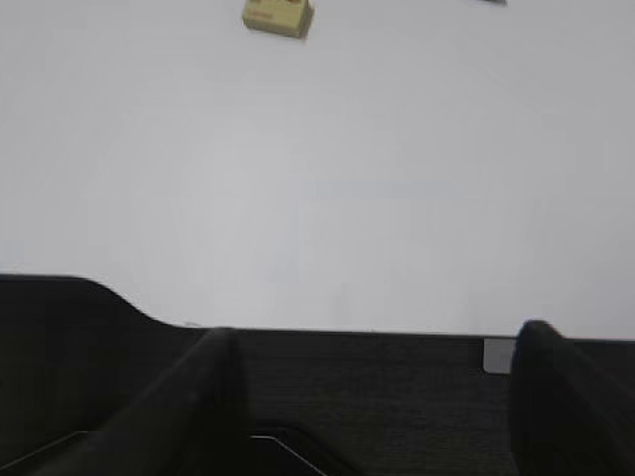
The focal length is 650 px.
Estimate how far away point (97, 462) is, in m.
0.08
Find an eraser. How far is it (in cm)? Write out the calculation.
Position in the image: (275, 11)
Opposite edges: (247, 5), (311, 18)
Size in the image = √((311 − 247)² + (18 − 5)²) = 65 px
Actual size ≈ 3.5 cm
Depth = focal length × actual size / size in the image = 650 × 3.5 / 65 = 35.0 cm
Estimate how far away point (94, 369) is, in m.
1.00
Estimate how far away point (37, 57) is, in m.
0.36
